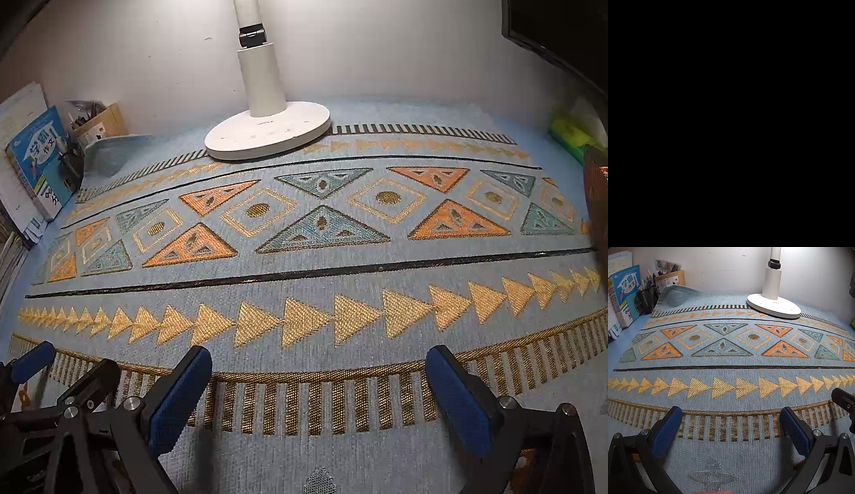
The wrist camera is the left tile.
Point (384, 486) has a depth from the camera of 6.5 cm.
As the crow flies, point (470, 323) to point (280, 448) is 11.1 cm.
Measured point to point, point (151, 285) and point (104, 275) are 7.1 cm apart.
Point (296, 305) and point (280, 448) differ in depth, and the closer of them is point (280, 448).
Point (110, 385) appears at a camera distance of 10.0 cm.
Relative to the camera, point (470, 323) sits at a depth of 10.8 cm.
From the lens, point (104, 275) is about 17.6 cm away.
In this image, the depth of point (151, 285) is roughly 15.7 cm.
